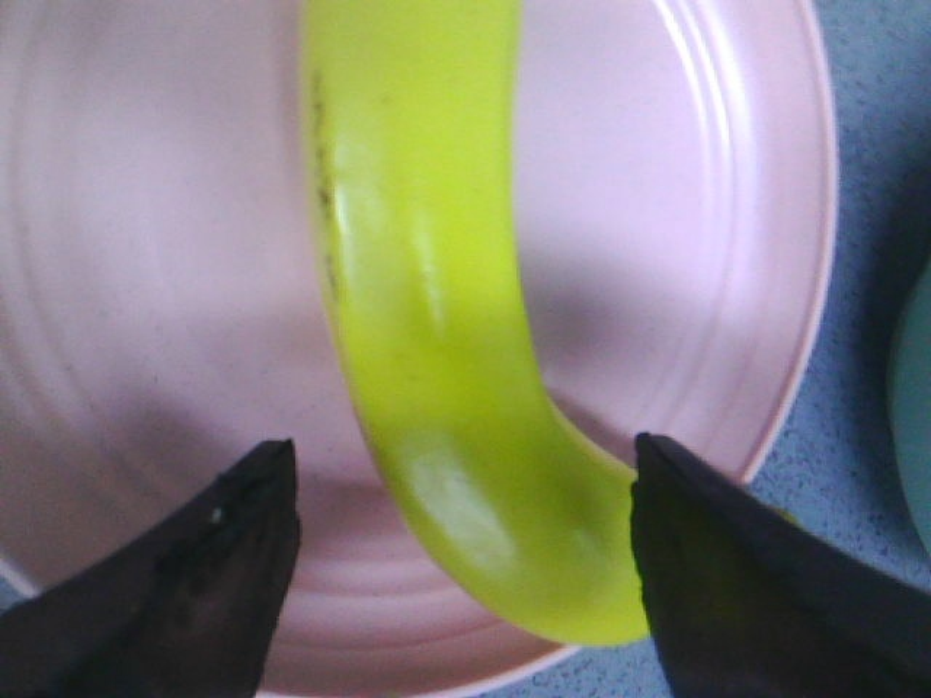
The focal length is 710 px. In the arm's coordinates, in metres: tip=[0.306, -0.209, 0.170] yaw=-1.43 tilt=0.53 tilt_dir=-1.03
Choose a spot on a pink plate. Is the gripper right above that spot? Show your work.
Pink plate: at (166, 345)
Spot straight below the gripper: (445, 508)
Error right in the picture ~ -0.038 m
Error up in the picture ~ 0.023 m
Picture right, in the arm's axes = (cos(yaw), sin(yaw)) = (cos(-1.43), sin(-1.43)) = (0.140, -0.990)
Picture up, in the arm's axes = (-sin(yaw), cos(yaw)) = (0.990, 0.140)
Move = error right * picture right + error up * picture up = -0.038 * (0.140, -0.990) + 0.023 * (0.990, 0.140) = (0.017, 0.041) m
New position = tip + move = (0.306, -0.209) + (0.017, 0.041) = (0.323, -0.168) m
Length of the move = sqrt(0.017**2 + 0.041**2) = 0.044 m
Lined up (within 0.02 m)? 0.044 >= 0.02, so no
